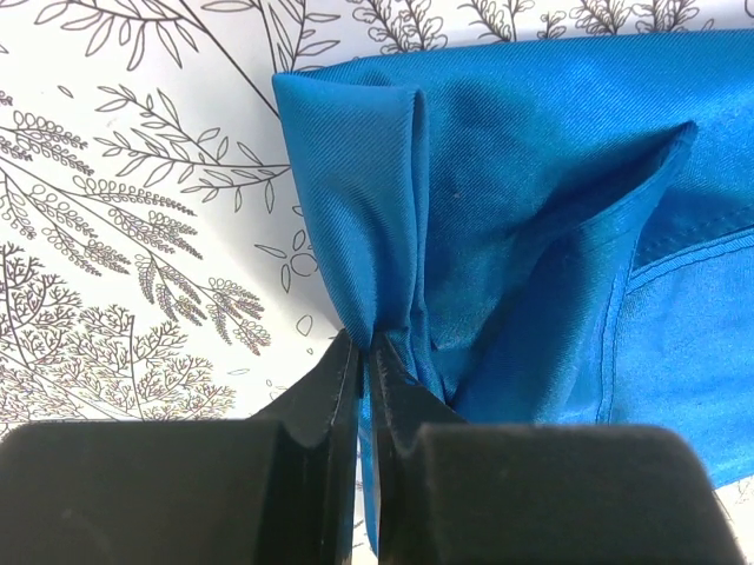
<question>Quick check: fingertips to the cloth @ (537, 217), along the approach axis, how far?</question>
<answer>Roughly 1.6 cm</answer>
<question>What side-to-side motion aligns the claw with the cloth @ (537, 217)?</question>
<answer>4.9 cm to the right</answer>
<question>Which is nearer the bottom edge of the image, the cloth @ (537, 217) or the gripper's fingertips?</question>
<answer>The gripper's fingertips</answer>
